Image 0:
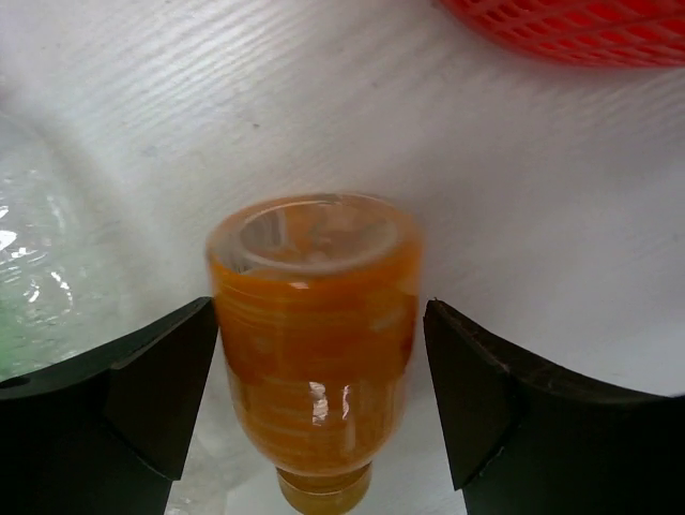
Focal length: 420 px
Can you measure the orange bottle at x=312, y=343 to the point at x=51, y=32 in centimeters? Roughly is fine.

~14 cm

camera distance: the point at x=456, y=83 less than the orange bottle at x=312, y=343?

No

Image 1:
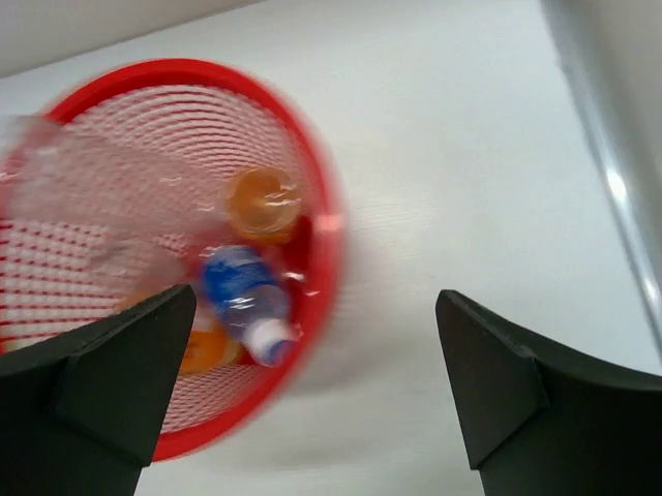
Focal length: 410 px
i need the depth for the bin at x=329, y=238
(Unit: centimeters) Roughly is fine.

It's about 25 cm away.

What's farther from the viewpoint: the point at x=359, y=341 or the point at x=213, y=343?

The farther one is the point at x=359, y=341.

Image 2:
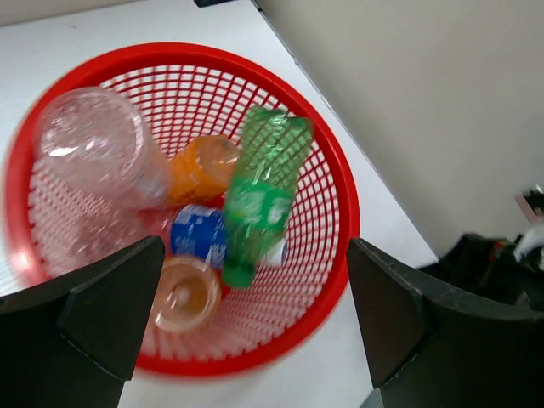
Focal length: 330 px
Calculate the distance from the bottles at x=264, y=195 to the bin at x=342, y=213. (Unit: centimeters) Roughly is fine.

Roughly 8 cm.

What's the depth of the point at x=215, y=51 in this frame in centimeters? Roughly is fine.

It's 31 cm away.

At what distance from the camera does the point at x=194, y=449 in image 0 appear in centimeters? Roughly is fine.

19 cm, roughly.

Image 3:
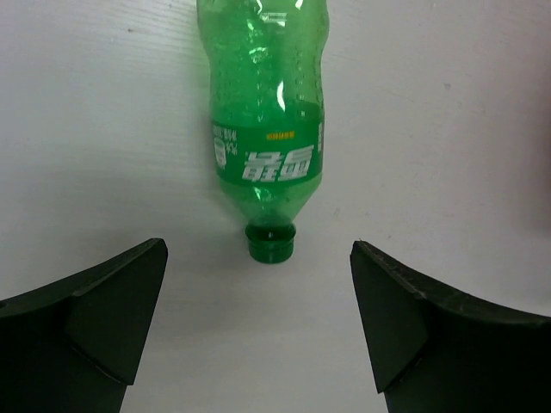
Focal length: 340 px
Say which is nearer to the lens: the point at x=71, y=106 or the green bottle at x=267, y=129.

The green bottle at x=267, y=129 is closer to the camera.

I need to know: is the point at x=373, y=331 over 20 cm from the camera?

No

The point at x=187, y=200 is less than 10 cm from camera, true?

No

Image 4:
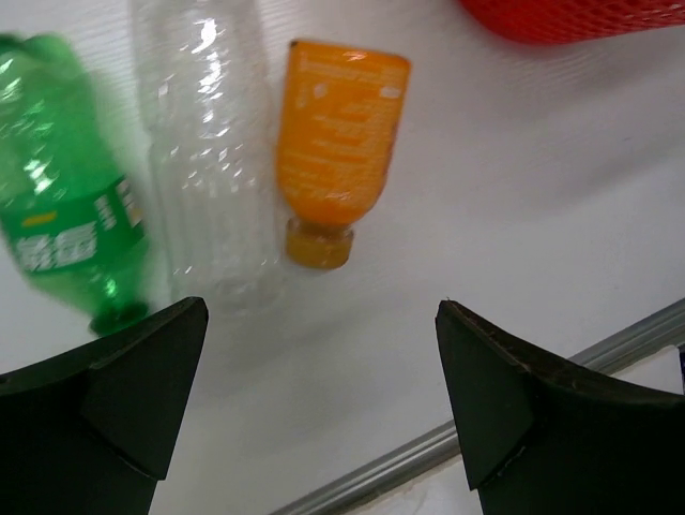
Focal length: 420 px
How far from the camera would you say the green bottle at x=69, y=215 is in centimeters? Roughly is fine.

I'd say 19 cm.

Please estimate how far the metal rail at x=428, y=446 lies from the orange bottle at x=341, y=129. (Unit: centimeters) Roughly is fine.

approx 26 cm

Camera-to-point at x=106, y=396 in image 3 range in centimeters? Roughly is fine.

10 cm.

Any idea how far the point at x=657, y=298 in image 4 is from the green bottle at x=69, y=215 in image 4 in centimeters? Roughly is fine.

Close to 43 cm.

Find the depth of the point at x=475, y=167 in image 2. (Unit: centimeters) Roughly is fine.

Looks like 54 cm.

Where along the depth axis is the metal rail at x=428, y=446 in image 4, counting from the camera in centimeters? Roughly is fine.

Estimated at 33 cm.

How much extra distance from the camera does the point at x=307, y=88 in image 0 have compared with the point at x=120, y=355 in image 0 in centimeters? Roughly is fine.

About 6 cm.

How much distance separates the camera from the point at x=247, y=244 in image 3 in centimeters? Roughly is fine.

I'd say 24 cm.

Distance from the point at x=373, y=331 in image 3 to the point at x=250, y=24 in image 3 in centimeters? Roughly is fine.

15 cm

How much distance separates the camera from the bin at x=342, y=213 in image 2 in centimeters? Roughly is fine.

Around 30 cm.

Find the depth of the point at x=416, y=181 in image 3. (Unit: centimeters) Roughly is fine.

26 cm, roughly.

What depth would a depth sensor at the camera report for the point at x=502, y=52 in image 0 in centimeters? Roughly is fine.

The depth is 15 cm.

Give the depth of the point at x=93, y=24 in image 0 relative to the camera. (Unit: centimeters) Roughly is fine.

Looks like 14 cm.

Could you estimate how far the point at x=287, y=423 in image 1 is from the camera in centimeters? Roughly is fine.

I'd estimate 43 cm.

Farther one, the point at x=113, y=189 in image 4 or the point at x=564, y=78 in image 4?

the point at x=564, y=78 in image 4

